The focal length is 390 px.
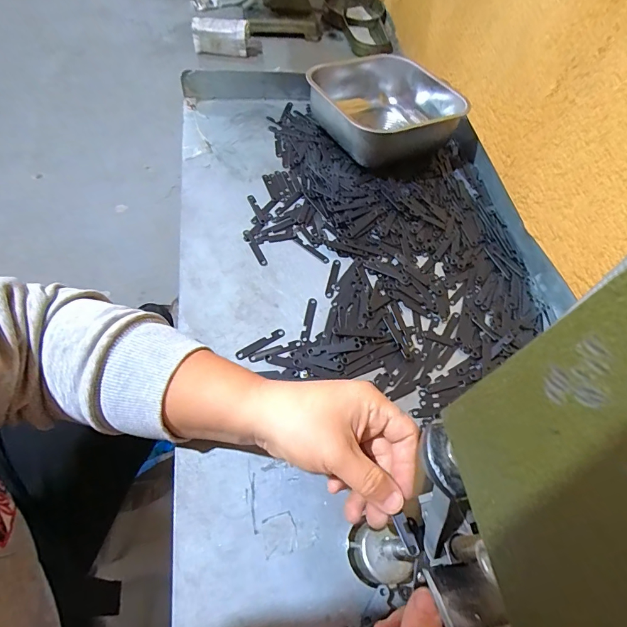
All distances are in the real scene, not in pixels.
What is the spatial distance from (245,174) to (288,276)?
17.0cm

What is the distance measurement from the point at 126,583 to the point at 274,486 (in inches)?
14.41

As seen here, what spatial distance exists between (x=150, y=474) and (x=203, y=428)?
1.192 feet

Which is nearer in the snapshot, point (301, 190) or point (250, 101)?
point (301, 190)

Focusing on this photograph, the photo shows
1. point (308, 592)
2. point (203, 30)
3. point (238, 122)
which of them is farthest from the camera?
point (203, 30)

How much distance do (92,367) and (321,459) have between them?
6.82 inches

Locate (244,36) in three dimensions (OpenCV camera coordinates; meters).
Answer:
(-0.352, -1.403, 1.959)

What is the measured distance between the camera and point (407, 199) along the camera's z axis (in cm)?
47.9

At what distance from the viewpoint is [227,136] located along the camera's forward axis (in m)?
0.527

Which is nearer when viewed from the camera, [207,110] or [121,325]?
[121,325]

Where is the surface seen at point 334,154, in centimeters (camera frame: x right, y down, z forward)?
(2.8, -21.3, 51.8)

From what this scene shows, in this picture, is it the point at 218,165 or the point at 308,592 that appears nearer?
the point at 308,592

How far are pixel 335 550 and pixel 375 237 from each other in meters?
0.317

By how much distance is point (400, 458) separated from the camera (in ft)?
0.860

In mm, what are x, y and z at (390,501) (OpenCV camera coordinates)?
(50, 121, 250)

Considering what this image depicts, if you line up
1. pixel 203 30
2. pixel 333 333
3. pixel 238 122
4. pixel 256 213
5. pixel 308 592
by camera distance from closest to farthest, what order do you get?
pixel 308 592, pixel 333 333, pixel 256 213, pixel 238 122, pixel 203 30

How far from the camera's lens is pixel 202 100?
0.559 m

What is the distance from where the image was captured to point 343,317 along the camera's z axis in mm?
391

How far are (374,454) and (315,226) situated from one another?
275mm

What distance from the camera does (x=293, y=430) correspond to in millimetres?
247

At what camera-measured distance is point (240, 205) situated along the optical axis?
0.462 meters

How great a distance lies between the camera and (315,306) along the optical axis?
1.303ft

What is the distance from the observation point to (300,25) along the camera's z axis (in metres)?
2.115
